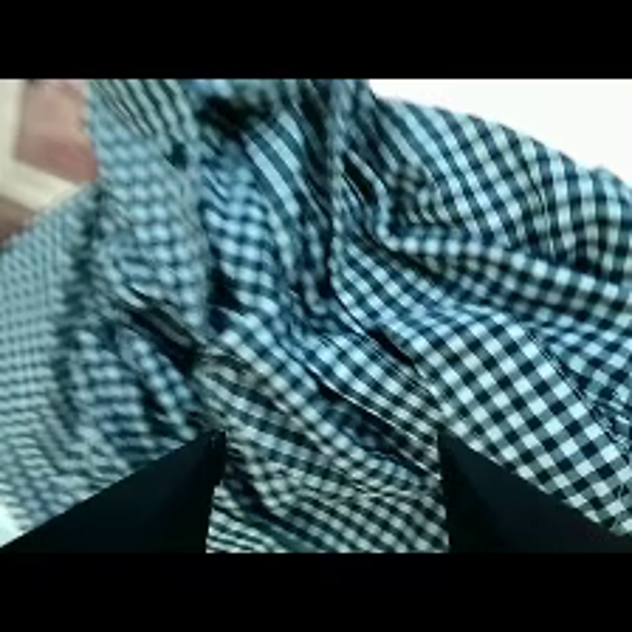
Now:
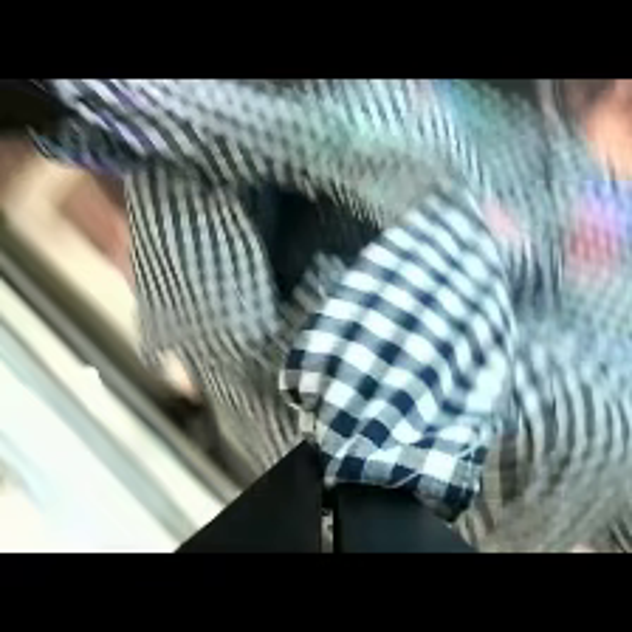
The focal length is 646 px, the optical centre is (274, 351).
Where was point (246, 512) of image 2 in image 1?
on the gripper
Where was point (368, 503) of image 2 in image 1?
on the gripper
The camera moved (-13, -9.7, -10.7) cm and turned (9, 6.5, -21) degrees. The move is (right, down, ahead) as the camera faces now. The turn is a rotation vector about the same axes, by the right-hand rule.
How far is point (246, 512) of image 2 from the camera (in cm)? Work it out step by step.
Match in image 1: it moves with the camera, so can't triangulate
Depth by eye ≈ 11.6 cm
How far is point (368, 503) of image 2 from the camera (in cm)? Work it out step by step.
Match in image 1: it moves with the camera, so can't triangulate
Depth by eye ≈ 12.1 cm
